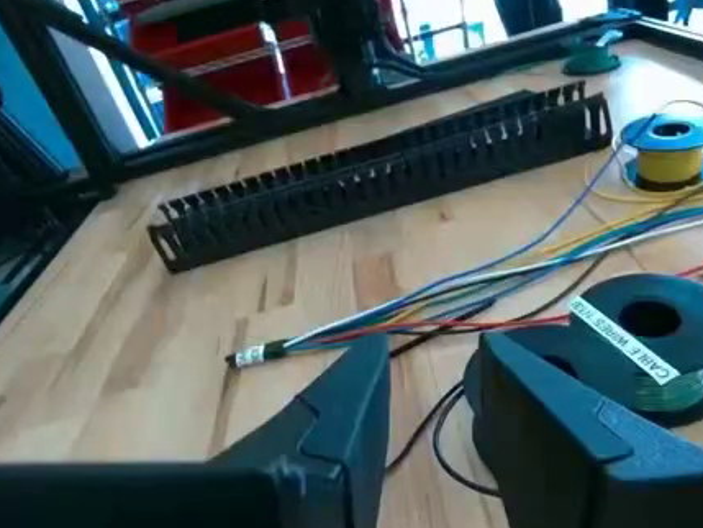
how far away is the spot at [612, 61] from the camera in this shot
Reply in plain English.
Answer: Looking through the camera, the spot at [612, 61] is about 23.2 in away.
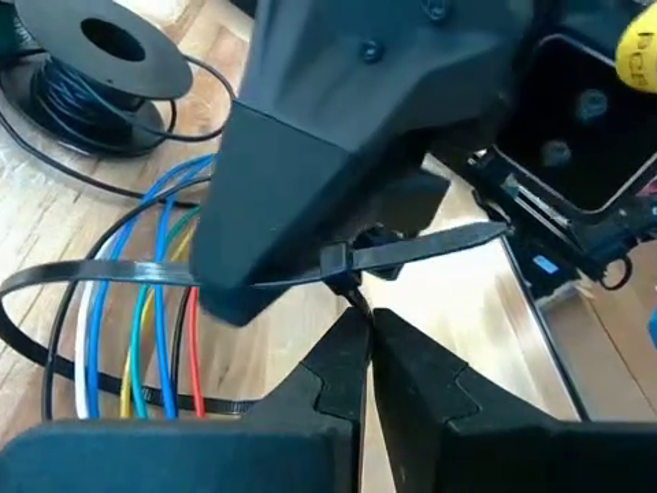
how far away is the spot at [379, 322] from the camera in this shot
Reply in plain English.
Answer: Looking through the camera, the spot at [379, 322] is about 3.7 in away.
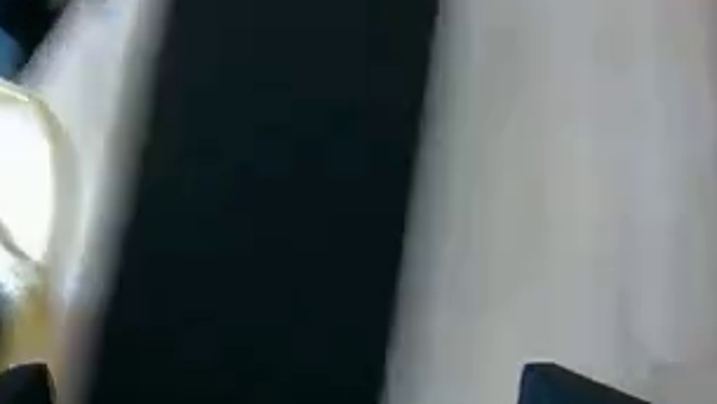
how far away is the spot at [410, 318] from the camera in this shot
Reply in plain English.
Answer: Looking through the camera, the spot at [410, 318] is about 7.0 in away.
